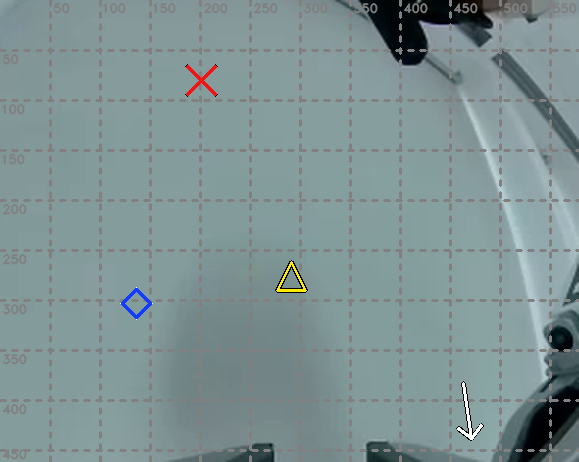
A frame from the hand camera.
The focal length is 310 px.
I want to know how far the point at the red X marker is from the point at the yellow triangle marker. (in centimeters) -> 41.7 centimeters
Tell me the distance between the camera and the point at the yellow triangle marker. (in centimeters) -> 45.8 centimeters
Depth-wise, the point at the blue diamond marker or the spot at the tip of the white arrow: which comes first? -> The point at the blue diamond marker
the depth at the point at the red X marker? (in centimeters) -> 58.2 centimeters
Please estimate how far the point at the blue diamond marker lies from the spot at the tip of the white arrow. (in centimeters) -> 64.7 centimeters
